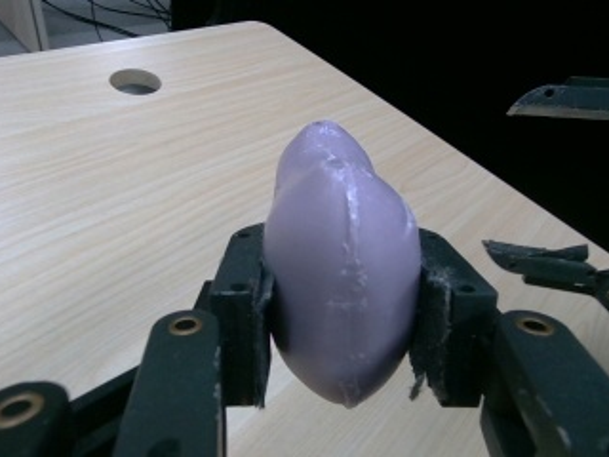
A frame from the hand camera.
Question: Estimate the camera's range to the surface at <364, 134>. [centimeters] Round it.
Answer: 47 cm, roughly.

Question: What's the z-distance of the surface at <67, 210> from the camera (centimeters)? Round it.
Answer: Maybe 30 cm.

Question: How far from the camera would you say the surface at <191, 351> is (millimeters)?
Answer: Looks like 63 mm.

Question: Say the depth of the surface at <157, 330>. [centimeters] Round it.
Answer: Its depth is about 7 cm.

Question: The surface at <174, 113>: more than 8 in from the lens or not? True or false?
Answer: True

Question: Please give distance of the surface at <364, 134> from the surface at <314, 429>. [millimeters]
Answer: Somewhere around 331 mm.

